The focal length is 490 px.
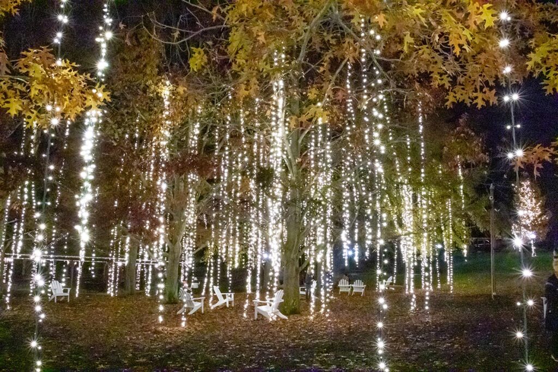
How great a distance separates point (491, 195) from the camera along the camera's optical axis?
56.5 feet

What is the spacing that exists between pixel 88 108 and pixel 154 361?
28.1 feet

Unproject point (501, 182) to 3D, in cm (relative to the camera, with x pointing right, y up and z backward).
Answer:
(1365, 23, -2995)

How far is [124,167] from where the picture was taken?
49.8 ft

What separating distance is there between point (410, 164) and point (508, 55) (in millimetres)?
8173

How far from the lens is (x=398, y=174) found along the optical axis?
52.1 feet

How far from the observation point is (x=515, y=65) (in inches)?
313

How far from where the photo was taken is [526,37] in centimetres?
804

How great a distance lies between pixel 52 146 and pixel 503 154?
1545 cm

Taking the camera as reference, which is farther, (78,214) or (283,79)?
(78,214)

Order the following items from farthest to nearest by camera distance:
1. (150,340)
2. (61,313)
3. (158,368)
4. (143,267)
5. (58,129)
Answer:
1. (143,267)
2. (58,129)
3. (61,313)
4. (150,340)
5. (158,368)

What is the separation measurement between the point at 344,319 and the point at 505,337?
178 inches

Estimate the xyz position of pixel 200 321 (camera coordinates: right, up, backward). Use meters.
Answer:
(-2.09, -3.59, -12.95)

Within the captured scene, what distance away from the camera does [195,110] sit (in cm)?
1275

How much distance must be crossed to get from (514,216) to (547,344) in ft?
82.9

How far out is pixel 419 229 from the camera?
18297 millimetres

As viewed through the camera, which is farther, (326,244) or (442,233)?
(442,233)

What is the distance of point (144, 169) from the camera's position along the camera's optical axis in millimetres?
15531

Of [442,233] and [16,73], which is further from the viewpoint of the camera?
[442,233]

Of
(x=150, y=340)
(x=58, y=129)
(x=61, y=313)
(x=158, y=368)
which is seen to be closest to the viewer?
(x=158, y=368)

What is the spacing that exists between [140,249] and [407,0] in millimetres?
21934

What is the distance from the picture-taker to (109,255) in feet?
85.3

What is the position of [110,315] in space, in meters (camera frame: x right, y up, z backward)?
(-4.84, -3.72, -13.98)
